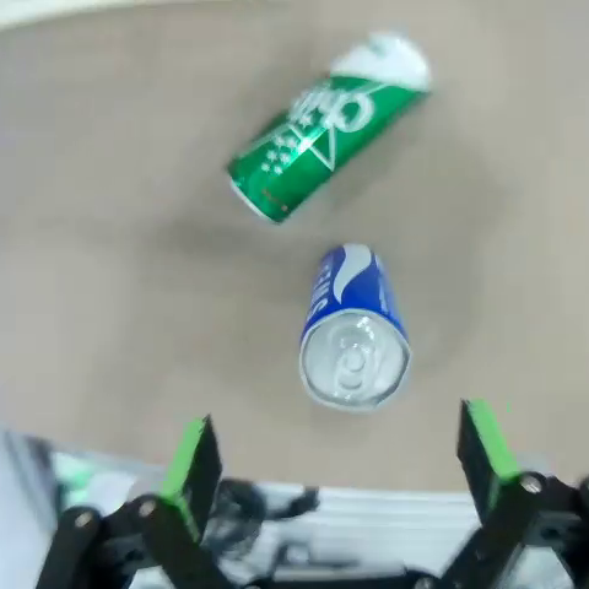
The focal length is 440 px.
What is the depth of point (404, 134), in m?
0.283
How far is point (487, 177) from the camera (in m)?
0.288
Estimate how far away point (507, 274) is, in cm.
31.1
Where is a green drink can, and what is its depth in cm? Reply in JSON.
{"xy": [379, 79], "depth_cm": 22.6}
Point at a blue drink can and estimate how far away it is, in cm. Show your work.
Location: (355, 355)
Edge pixels: (306, 318), (405, 337)
Size in pixels = sqrt((405 - 306)^2 + (337 - 318)^2) = 101 px
Actual size ≈ 4.5 cm
Depth = focal length * actual size / size in pixels = 440 * 4.5 / 101 = 19.6 cm
